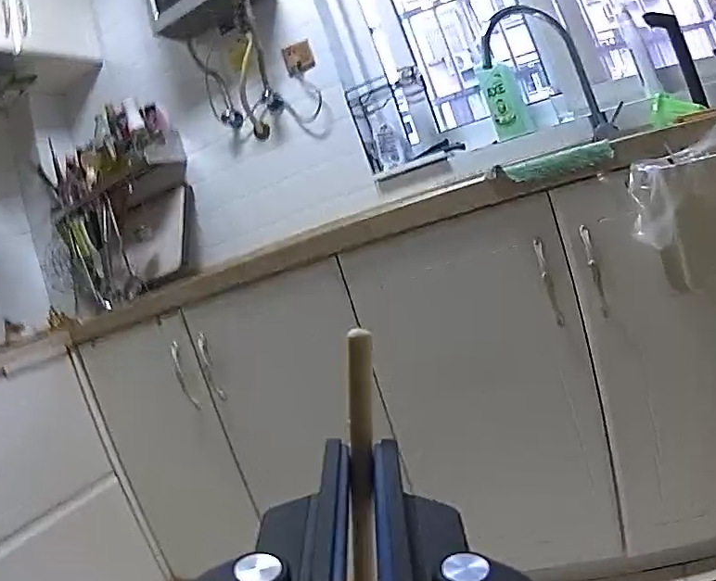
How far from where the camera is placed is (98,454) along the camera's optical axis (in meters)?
1.259

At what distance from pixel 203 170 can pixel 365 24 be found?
0.653 metres

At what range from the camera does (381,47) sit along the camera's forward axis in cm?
153.6

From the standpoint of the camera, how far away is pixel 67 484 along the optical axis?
114.6 cm

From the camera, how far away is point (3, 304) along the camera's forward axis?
5.399 ft

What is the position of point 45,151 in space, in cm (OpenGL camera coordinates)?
(-108.1, 49.5, -173.4)

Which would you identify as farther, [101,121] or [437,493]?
[101,121]

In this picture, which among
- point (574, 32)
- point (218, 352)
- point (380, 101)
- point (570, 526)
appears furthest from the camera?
point (380, 101)

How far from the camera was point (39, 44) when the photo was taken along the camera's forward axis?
149.4 cm

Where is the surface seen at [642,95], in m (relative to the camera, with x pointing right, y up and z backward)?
(0.709, 0.497, -1.250)

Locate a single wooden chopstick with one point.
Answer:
(360, 533)

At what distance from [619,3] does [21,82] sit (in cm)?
173.5

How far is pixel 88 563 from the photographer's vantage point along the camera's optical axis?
43.81 inches

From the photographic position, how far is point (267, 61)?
5.066ft

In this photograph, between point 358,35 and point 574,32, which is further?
point 358,35

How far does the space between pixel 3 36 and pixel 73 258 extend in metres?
0.772

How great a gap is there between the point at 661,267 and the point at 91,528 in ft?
4.260

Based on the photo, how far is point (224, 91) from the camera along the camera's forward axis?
5.212 feet
